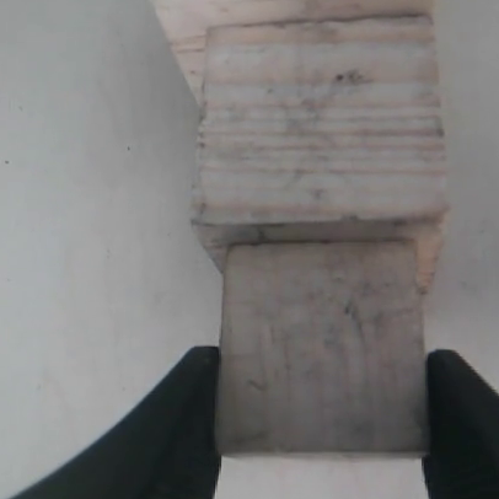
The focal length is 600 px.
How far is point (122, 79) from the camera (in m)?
0.195
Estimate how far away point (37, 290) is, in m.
0.168
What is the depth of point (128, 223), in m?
0.174
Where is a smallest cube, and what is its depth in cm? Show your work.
Location: (322, 341)
Edges: (322, 243), (322, 452)
Size in the image = 452 - 243 = 209 px
True size ≈ 3.9 cm
Depth = focal length * true size / size in the image = 600 * 3.9 / 209 = 11.2 cm
